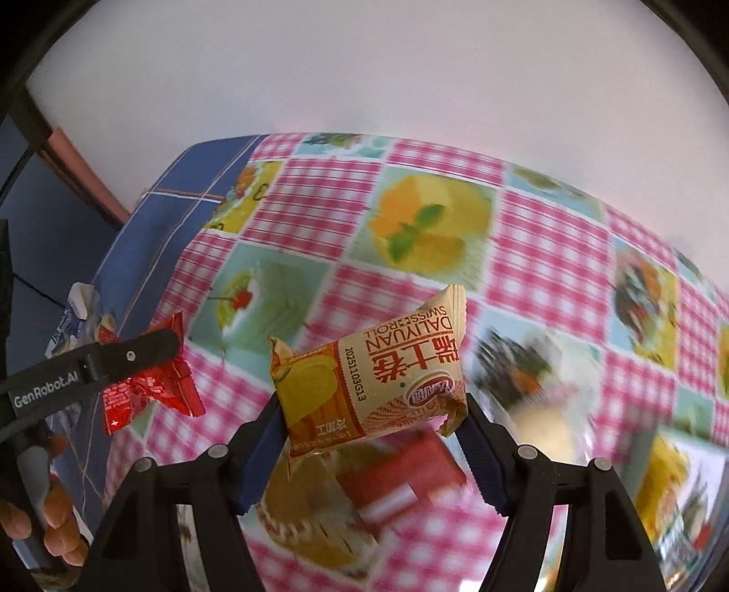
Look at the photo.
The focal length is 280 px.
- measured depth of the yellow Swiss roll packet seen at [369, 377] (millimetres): 101
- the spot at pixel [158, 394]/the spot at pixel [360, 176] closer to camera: spot at pixel [158, 394]
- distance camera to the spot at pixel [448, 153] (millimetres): 256
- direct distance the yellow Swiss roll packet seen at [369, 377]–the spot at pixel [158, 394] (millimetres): 128
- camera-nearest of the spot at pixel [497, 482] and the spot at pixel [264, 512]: spot at pixel [497, 482]
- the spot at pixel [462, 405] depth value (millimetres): 98
